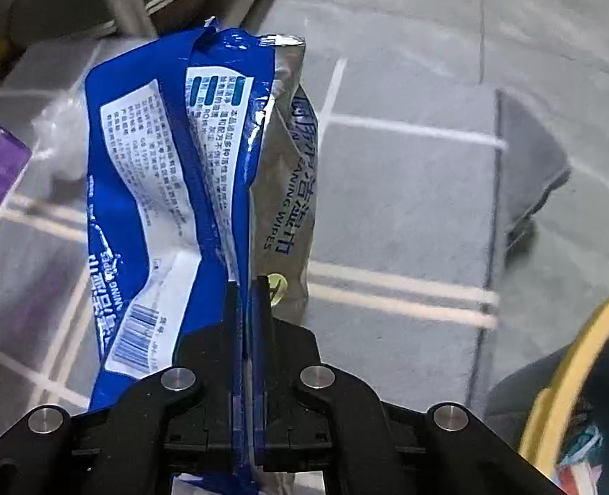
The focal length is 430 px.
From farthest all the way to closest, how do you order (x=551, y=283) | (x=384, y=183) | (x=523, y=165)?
1. (x=551, y=283)
2. (x=523, y=165)
3. (x=384, y=183)

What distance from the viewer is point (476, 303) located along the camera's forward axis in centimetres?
25.1

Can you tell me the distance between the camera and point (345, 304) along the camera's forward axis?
0.26 meters

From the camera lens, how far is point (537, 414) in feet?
0.66

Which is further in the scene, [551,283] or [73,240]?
[551,283]

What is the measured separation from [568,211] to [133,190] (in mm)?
567

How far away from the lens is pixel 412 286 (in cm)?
26.0

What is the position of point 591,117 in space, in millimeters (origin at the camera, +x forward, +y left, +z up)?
(571, -487, 192)

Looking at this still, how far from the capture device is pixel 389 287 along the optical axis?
0.26 m

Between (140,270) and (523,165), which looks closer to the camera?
(140,270)

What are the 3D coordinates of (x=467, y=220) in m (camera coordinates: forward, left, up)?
(0.273, -0.110, 0.016)

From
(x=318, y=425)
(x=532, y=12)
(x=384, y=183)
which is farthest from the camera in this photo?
(x=532, y=12)

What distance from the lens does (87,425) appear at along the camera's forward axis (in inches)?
2.75

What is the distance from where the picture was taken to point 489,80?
0.61 metres

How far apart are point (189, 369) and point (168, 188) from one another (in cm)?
7.7

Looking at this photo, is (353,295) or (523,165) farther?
(523,165)

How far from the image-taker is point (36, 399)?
24.2 cm

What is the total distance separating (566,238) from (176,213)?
536 millimetres

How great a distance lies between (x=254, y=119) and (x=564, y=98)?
27.00 inches

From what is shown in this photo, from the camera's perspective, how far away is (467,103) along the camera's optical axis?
1.007 feet

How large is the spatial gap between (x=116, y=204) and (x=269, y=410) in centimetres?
12.1

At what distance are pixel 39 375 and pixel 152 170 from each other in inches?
8.12

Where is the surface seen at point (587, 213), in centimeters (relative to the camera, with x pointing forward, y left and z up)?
(51.2, -40.6, 3.2)
